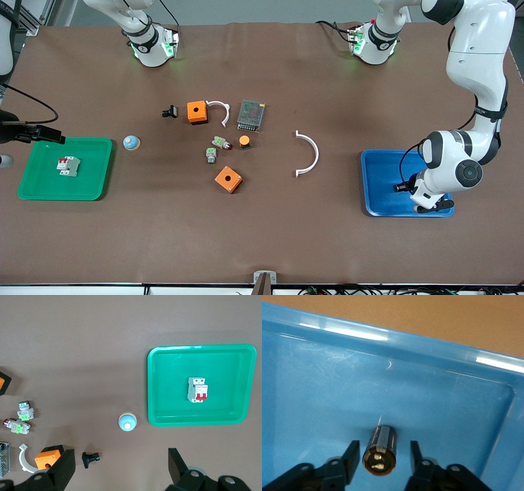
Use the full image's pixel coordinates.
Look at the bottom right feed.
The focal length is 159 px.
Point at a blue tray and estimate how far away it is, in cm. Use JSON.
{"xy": [458, 373], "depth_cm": 16.4}
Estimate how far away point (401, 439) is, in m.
0.185
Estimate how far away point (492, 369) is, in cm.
13.8
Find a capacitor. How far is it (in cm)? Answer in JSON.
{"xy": [380, 448], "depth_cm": 13.6}
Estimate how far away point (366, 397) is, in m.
0.174
